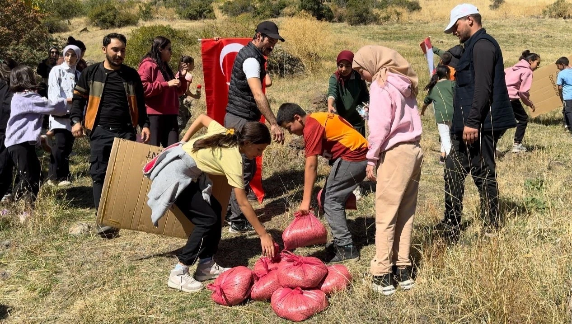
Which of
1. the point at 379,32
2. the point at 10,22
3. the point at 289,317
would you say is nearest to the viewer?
the point at 289,317

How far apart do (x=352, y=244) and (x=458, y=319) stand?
1358 millimetres

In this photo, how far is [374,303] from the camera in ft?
11.1

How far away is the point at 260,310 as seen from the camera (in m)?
3.50

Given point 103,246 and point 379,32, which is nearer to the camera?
point 103,246

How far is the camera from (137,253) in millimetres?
4586

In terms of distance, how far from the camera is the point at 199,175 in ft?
12.8

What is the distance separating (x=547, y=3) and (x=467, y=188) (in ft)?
135

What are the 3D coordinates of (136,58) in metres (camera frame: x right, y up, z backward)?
(-4.94, 3.40, -16.12)

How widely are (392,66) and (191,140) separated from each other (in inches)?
65.1

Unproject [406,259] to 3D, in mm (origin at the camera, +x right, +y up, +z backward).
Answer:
(883, -712, -3576)

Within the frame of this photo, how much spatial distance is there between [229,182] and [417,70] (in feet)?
46.5

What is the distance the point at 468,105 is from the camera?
4086 mm

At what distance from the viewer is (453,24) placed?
13.4 ft

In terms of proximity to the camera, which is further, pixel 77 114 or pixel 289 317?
pixel 77 114

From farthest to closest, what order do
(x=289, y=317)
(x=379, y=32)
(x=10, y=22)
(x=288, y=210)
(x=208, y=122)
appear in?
(x=379, y=32)
(x=10, y=22)
(x=288, y=210)
(x=208, y=122)
(x=289, y=317)

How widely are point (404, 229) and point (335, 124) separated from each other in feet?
3.69

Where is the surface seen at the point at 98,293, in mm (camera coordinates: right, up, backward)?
(-1459, -1018, -3791)

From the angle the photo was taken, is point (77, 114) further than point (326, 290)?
Yes

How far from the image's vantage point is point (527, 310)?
2912 mm

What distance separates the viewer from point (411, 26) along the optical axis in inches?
1298

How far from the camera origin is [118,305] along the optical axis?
3508 mm

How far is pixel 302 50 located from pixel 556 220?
1501 cm
